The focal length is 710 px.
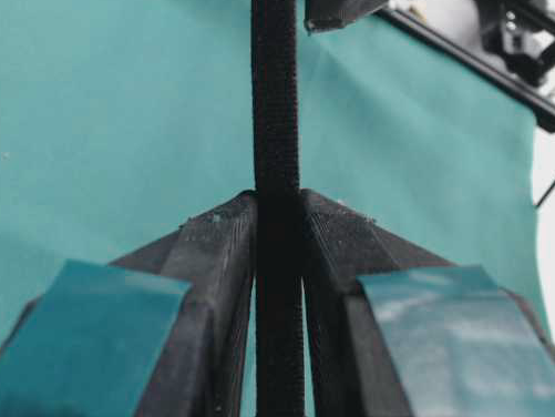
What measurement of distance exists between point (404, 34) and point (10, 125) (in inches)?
14.79

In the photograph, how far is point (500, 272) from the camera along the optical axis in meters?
0.52

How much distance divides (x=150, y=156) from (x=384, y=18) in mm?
303

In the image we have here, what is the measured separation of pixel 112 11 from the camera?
0.46 m

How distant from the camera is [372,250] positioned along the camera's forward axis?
0.11 m

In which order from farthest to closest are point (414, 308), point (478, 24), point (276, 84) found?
point (478, 24) → point (276, 84) → point (414, 308)

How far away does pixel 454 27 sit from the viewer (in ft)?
2.30

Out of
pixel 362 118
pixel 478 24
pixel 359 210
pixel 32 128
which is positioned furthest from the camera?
pixel 478 24

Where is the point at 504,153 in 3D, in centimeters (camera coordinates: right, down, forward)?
(19.4, -4.7, 60.7)

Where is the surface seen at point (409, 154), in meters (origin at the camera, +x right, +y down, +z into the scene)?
(0.100, -0.041, 0.537)

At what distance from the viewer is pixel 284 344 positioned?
0.16 meters

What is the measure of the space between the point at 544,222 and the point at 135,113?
35.0 cm

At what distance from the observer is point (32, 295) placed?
1.087 ft

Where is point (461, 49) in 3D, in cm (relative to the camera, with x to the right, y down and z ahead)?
(17.0, -14.7, 65.2)

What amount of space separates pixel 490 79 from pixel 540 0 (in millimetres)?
213

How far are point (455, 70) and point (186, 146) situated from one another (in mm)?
313

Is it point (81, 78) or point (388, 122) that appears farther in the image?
point (388, 122)

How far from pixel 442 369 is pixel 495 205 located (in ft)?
1.68

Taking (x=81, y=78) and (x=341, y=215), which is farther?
(x=81, y=78)

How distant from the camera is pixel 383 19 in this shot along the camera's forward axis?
0.62m

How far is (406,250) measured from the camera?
0.347 ft

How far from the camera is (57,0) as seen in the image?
43.5cm

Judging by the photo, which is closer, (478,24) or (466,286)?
(466,286)
